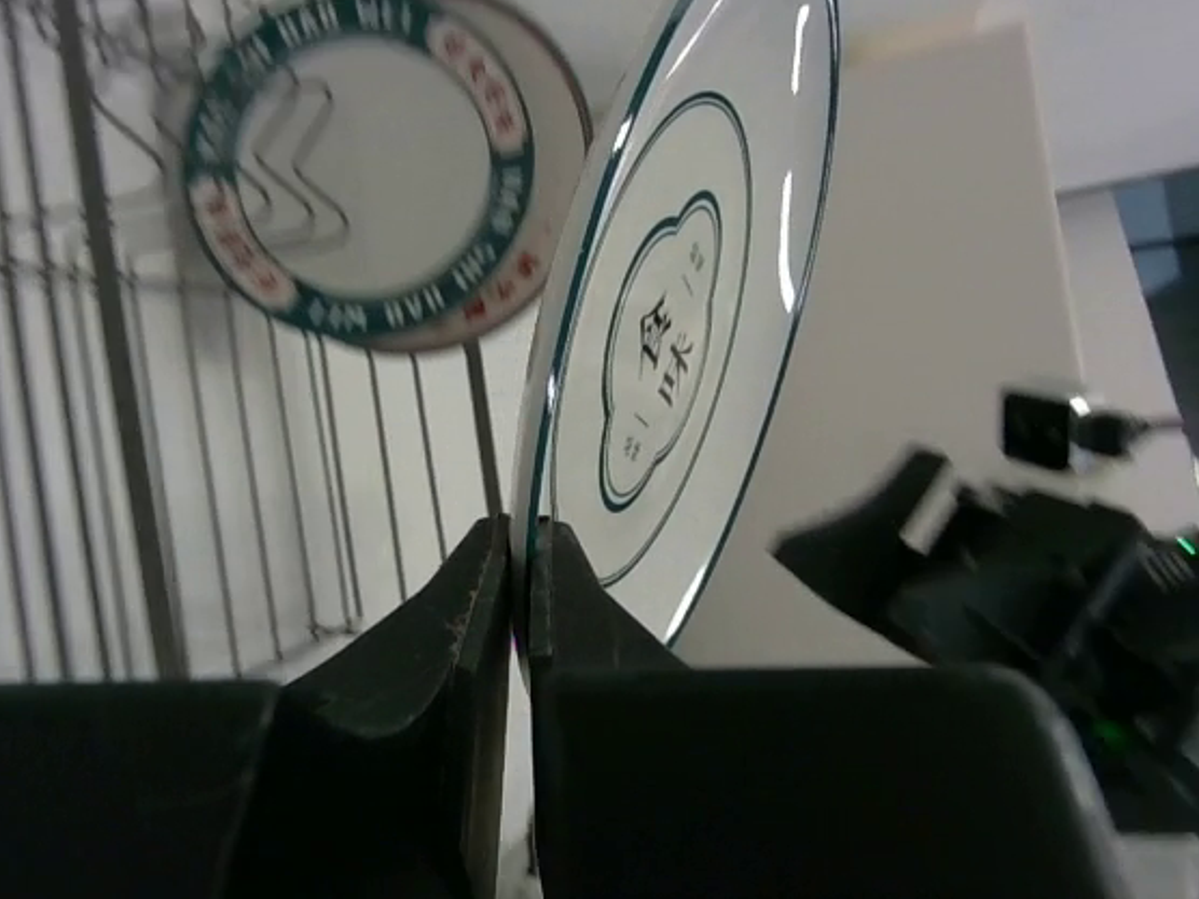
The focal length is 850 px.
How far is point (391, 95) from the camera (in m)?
0.44
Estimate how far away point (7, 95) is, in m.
0.34
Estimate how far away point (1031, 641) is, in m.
0.35
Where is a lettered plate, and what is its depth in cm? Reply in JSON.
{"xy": [359, 173], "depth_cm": 44.3}
